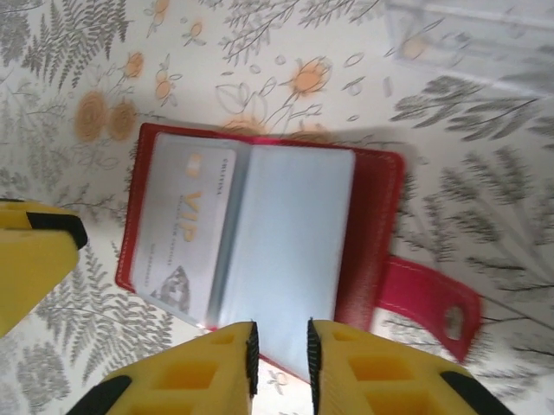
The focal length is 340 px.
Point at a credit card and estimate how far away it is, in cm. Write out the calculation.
Pixel: (191, 175)
Endpoints: (165, 307), (197, 144)
Apparent size = sqrt((197 - 165)^2 + (307 - 144)^2) = 166 px
True size: about 8.9 cm
Depth = focal length * true size / apparent size = 340 * 8.9 / 166 = 18.2 cm
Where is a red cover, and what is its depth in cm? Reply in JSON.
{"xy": [377, 181], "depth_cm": 13.9}
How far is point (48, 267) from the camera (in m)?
0.128
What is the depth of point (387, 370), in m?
0.071
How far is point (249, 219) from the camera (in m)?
0.163
